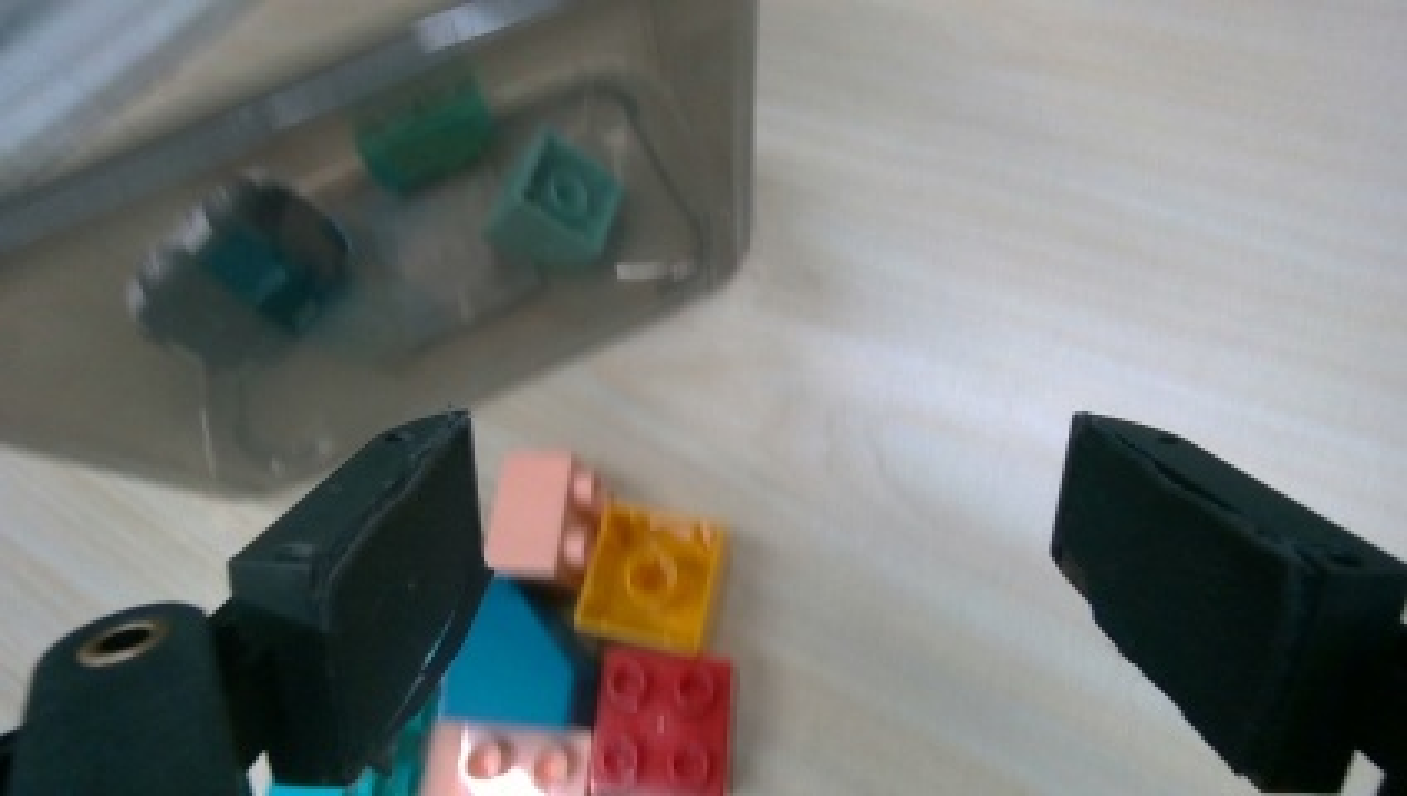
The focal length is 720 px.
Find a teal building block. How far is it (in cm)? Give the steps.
Pixel: (519, 678)
Edge pixels: (516, 724), (526, 592)
Size in pixels = sqrt((526 - 516)^2 + (724 - 592)^2) = 132 px
Actual size ≈ 2.9 cm
Depth = focal length * actual size / size in pixels = 720 * 2.9 / 132 = 15.8 cm
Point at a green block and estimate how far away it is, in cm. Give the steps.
Pixel: (423, 140)
Edge pixels: (366, 168), (489, 110)
Size in pixels = sqrt((489 - 366)^2 + (168 - 110)^2) = 136 px
Actual size ≈ 5.1 cm
Depth = focal length * actual size / size in pixels = 720 * 5.1 / 136 = 27.0 cm
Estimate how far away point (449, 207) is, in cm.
26.5
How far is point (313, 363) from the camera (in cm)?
24.7
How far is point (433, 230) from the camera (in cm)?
26.2
